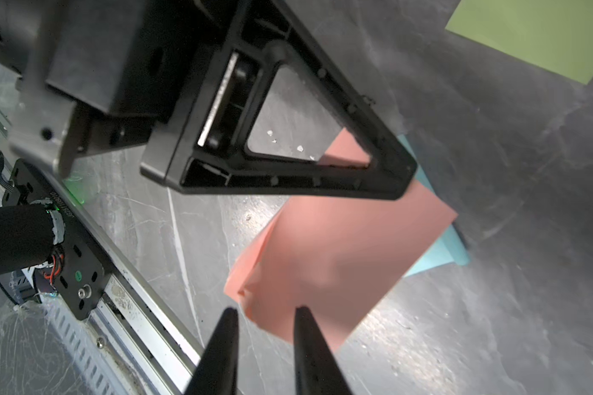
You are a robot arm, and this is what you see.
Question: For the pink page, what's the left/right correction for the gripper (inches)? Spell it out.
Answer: Right: one inch.

